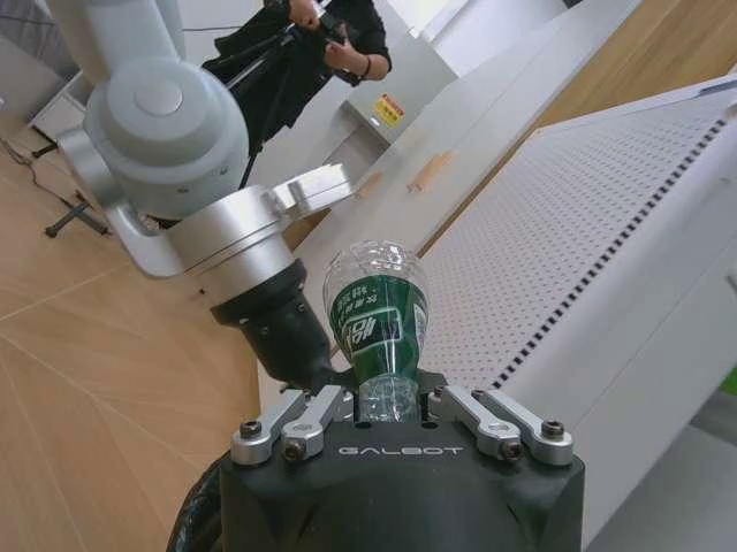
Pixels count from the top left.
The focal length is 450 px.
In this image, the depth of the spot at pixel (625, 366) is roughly 0.53 meters.
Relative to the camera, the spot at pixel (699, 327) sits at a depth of 0.53 meters.
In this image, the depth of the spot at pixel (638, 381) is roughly 0.53 meters.
